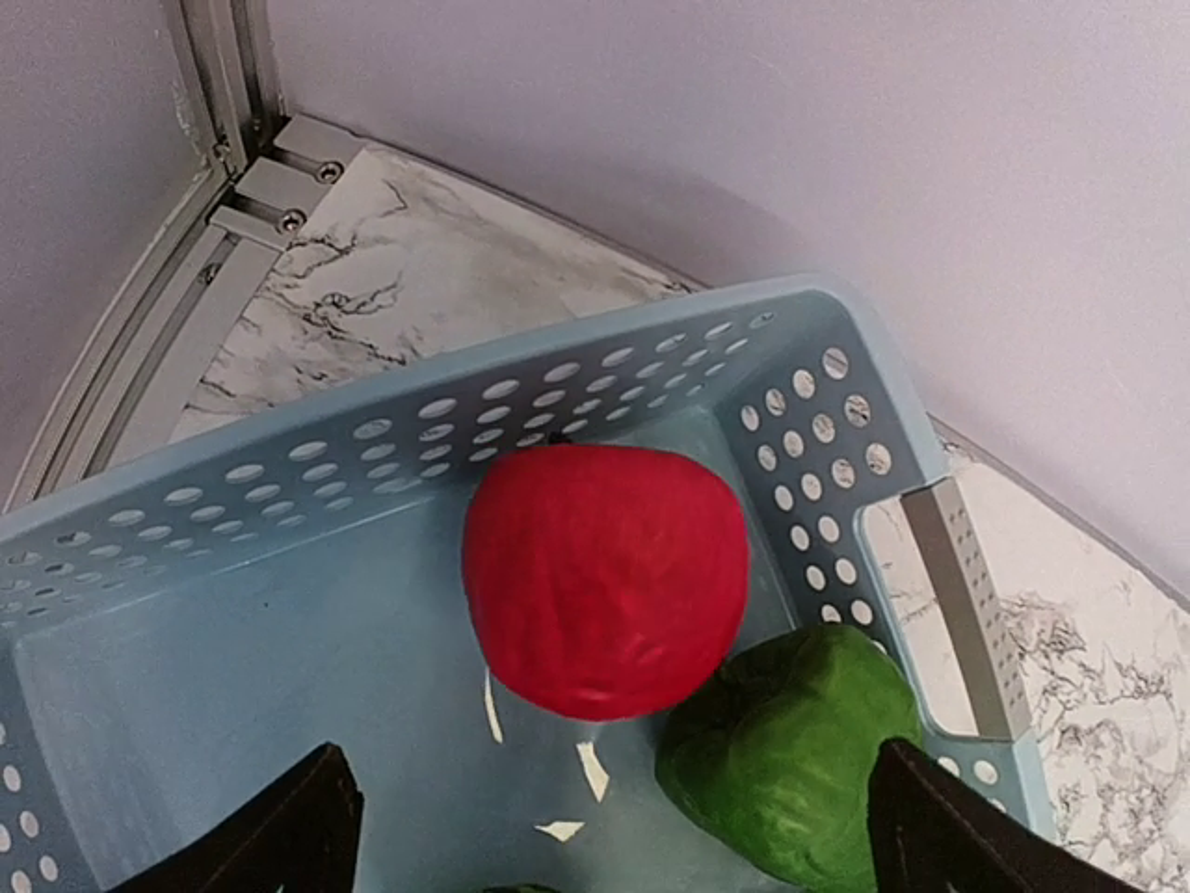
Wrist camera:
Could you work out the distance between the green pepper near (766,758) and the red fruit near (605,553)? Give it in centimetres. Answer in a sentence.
The real-world distance between the green pepper near (766,758) and the red fruit near (605,553) is approximately 6.8 cm.

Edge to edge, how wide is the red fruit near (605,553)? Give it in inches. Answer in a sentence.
The width of the red fruit near (605,553) is 2.7 in.

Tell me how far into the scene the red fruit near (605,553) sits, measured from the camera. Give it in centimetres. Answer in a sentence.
The red fruit near (605,553) sits 13.6 cm from the camera.

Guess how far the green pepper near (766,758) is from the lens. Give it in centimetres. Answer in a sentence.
Seen from the camera, the green pepper near (766,758) lies at a depth of 14.3 cm.

